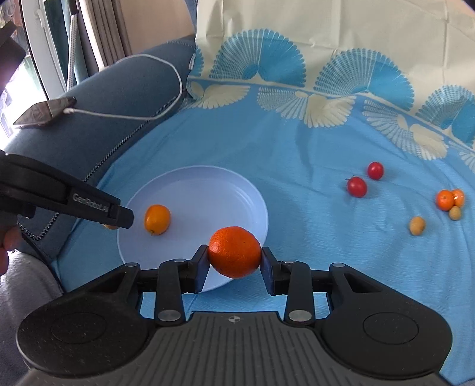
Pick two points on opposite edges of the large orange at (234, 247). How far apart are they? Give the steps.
Physical size ≈ 3.2 cm
Edge pixels: (232, 226), (237, 278)
Size in pixels = √((237 - 232)² + (278 - 226)²) = 52 px
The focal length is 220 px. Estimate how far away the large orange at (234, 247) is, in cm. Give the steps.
Distance = focal length × physical size / size in pixels = 220 × 3.2 / 52 = 13.5 cm
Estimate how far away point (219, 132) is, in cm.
43.0
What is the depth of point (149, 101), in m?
0.42
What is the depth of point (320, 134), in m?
0.41
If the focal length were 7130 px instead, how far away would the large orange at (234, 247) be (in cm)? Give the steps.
Distance = focal length × physical size / size in pixels = 7130 × 3.2 / 52 = 438.8 cm
